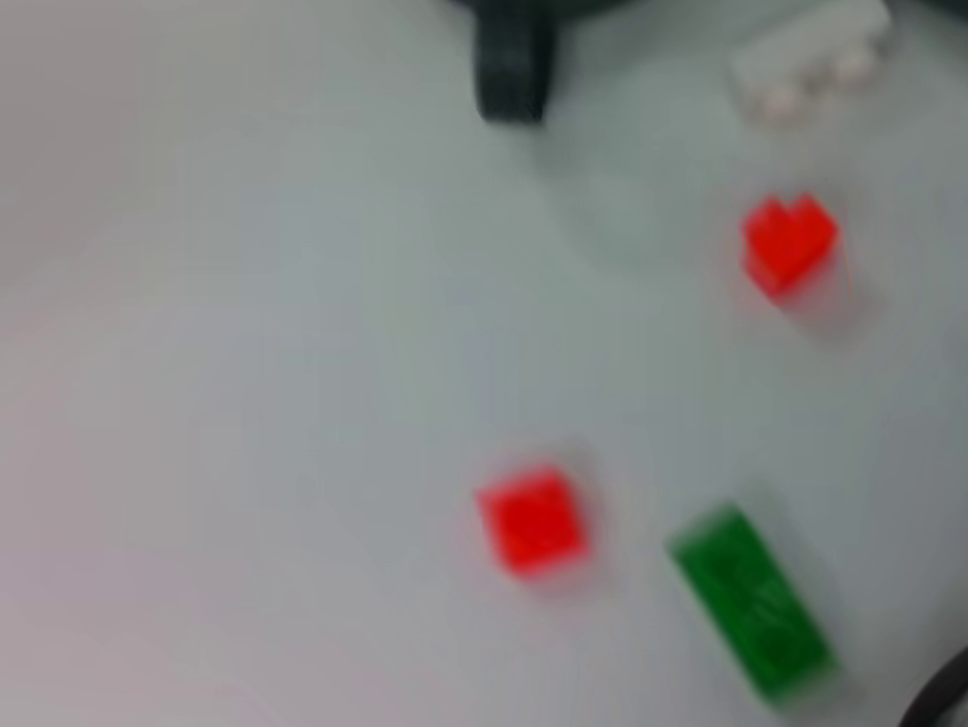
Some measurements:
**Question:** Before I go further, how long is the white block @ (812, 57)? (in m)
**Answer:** around 0.036 m

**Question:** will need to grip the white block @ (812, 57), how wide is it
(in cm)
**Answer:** Approximately 1.6 cm.

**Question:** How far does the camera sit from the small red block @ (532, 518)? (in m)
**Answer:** 0.219 m.

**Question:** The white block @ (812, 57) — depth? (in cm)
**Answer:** Its depth is about 23.5 cm.

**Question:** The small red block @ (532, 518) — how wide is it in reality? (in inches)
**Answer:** Roughly 0.7 in.

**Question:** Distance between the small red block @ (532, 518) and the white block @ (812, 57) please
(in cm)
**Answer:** roughly 10.9 cm

